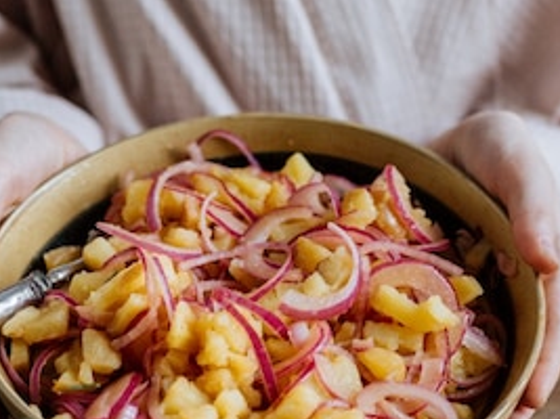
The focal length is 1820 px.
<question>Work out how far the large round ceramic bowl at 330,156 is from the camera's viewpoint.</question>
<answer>33 inches</answer>
